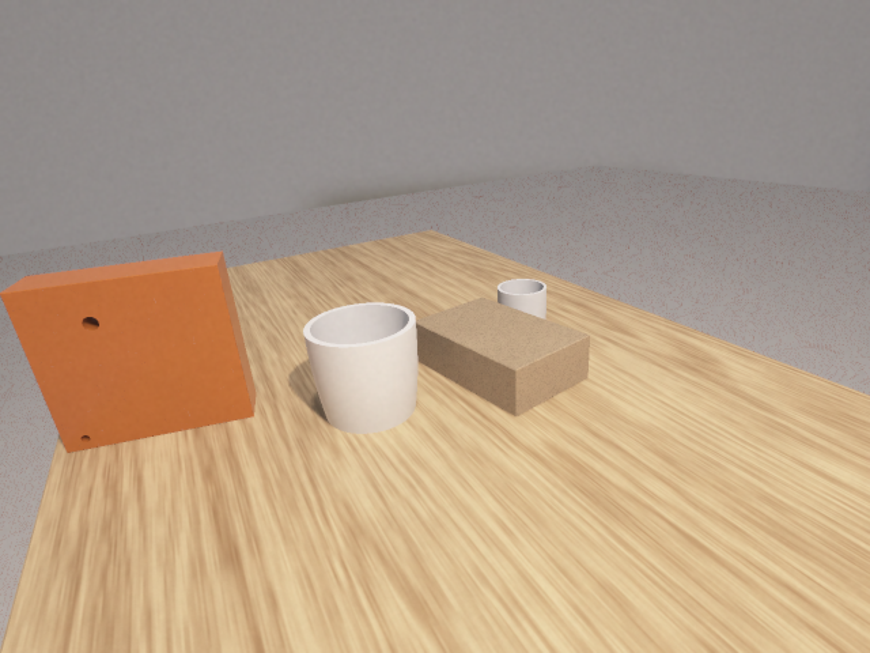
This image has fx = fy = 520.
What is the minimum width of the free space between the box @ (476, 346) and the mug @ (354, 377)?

1.3 inches

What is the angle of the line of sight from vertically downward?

67°

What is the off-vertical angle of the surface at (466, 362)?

0°

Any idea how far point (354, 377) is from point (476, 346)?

4.1 inches

